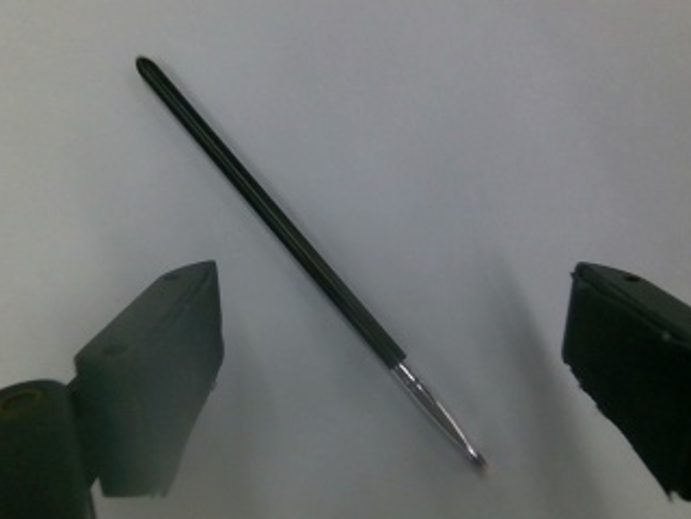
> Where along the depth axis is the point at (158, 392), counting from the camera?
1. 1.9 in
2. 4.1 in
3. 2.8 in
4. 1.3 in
3. 2.8 in
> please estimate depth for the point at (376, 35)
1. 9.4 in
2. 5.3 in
2. 5.3 in
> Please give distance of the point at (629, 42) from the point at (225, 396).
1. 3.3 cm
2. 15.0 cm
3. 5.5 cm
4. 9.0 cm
2. 15.0 cm
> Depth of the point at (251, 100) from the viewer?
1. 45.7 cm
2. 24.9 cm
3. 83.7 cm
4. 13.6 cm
4. 13.6 cm
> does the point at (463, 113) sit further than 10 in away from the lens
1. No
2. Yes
1. No
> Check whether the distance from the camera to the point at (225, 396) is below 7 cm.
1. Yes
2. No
2. No
